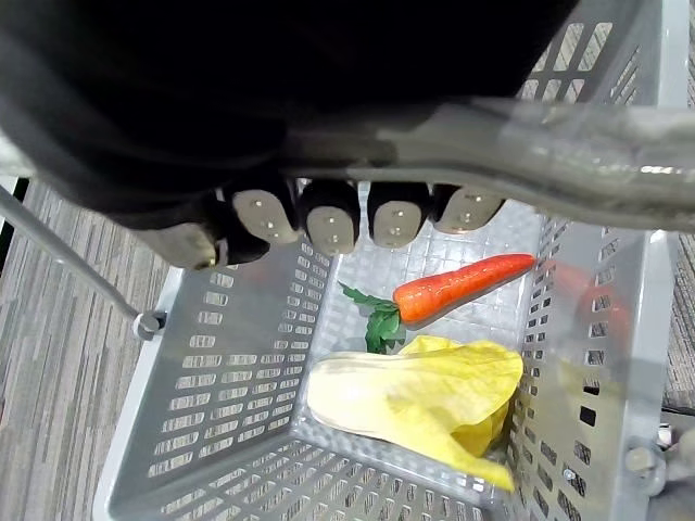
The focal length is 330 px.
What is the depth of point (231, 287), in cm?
23.5
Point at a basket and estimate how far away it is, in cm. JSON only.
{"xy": [218, 440], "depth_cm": 24.9}
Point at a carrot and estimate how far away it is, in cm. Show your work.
Pixel: (420, 299)
Edges: (398, 307), (533, 262)
Size in the image = √((533 − 398)² + (307 − 262)²) = 142 px
Actual size ≈ 12.1 cm
Depth = focal length × actual size / size in the image = 330 × 12.1 / 142 = 28.1 cm
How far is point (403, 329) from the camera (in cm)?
32.5
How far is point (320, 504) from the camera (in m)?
0.23
